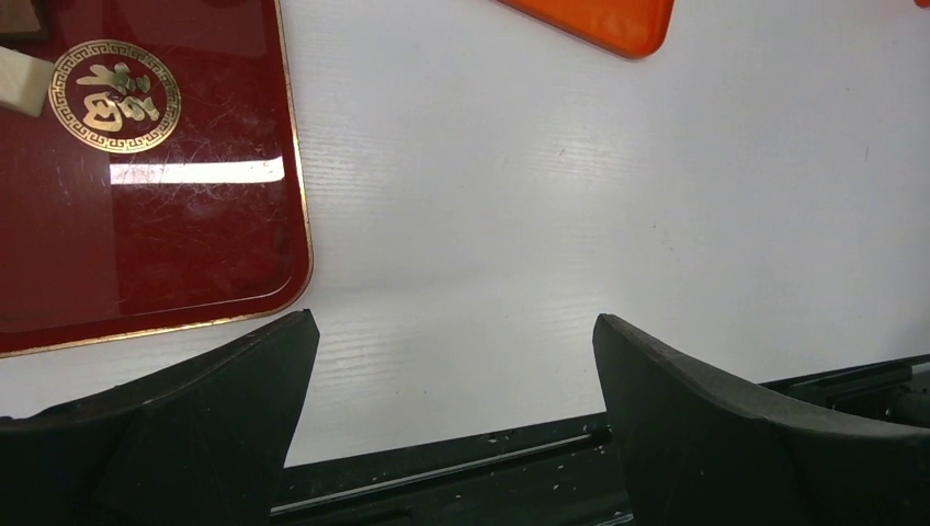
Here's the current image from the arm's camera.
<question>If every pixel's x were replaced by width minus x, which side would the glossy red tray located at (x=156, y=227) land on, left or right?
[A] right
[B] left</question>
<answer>A</answer>
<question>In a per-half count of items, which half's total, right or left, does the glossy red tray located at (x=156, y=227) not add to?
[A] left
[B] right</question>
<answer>B</answer>
